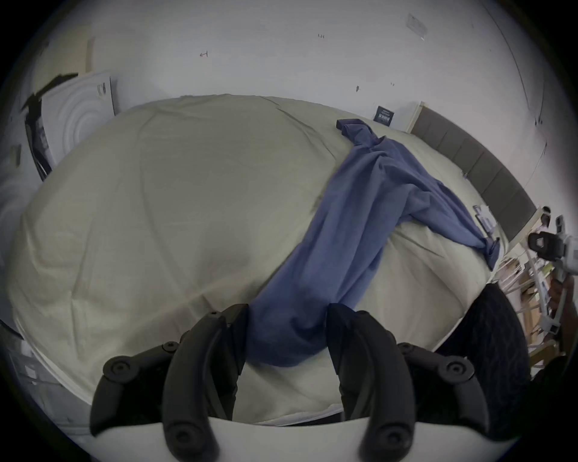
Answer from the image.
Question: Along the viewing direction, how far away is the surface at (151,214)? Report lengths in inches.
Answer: about 5.5 in

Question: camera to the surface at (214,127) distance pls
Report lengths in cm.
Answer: about 28.5 cm

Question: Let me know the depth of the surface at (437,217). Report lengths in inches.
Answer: about 8.9 in

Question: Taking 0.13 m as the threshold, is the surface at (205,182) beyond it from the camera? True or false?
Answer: true

